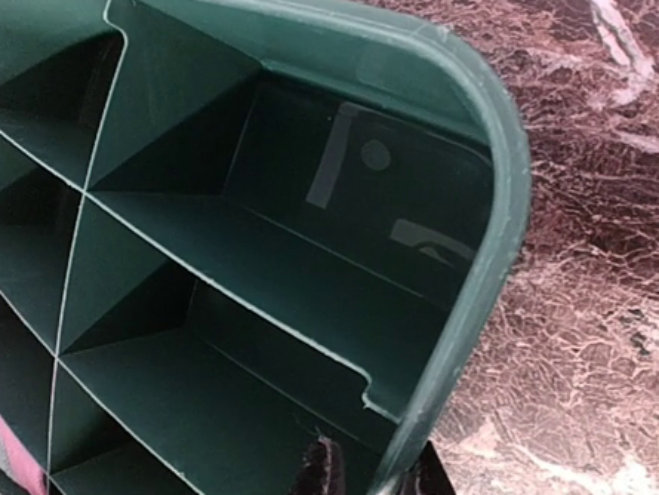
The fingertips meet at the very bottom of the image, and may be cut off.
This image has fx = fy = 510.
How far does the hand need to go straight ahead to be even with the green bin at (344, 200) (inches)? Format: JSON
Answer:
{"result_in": 3.9}
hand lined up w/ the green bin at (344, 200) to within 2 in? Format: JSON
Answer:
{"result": true}
